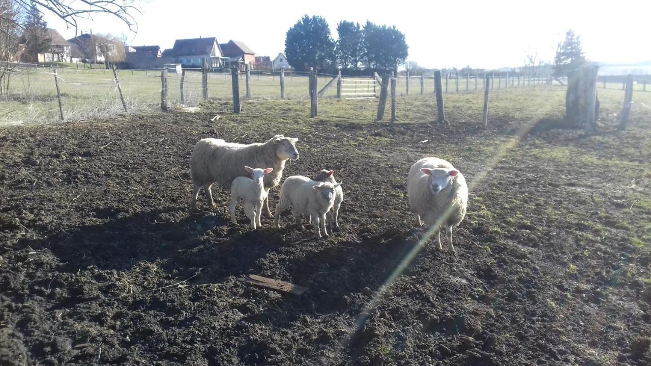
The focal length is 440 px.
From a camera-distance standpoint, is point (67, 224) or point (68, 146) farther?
point (68, 146)

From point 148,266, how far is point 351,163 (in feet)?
19.1

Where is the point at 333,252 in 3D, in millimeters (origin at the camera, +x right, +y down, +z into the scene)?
(101, 898, 5703)

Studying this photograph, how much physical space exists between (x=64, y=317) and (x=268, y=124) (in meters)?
10.2

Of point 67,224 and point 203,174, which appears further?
point 203,174

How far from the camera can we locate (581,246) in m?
6.06

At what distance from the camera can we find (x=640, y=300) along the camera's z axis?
15.8 ft

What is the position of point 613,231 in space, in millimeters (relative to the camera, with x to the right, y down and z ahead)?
(4253, 717, 6559)

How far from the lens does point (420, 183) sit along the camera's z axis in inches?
257

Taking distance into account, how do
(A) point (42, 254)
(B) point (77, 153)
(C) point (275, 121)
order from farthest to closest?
(C) point (275, 121) → (B) point (77, 153) → (A) point (42, 254)

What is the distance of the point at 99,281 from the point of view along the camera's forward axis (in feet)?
15.8

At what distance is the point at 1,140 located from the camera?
9.65 metres

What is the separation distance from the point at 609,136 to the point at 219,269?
1414 cm

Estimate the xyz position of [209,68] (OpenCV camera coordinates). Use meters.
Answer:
(-5.75, -5.68, 22.09)

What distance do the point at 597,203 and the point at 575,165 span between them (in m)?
3.13

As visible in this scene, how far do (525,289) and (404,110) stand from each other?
16122 millimetres

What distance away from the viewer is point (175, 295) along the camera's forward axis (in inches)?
180

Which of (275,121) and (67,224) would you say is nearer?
(67,224)

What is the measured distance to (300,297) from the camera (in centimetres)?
467

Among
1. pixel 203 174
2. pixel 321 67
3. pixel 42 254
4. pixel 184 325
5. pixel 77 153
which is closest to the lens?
pixel 184 325

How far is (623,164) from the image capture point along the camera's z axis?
417 inches

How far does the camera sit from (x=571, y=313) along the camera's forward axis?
4547 mm

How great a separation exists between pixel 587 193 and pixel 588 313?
4.50m
